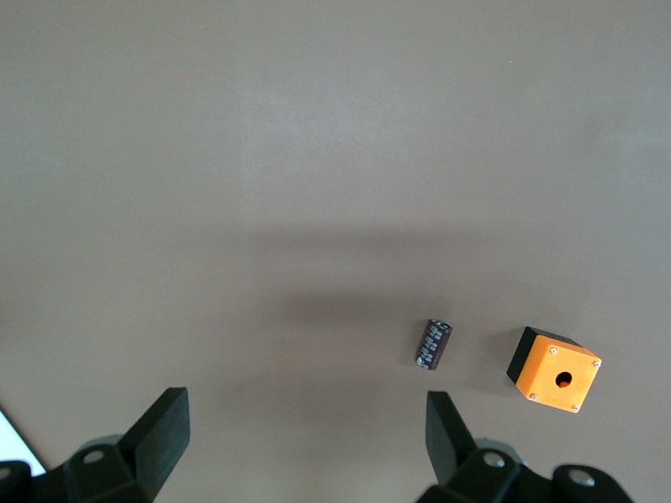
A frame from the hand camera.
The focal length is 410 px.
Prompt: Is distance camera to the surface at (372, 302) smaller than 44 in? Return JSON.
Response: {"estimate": true}

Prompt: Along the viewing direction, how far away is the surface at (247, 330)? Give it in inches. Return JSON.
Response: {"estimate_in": 21.6}

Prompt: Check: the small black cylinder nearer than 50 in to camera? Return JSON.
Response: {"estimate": true}

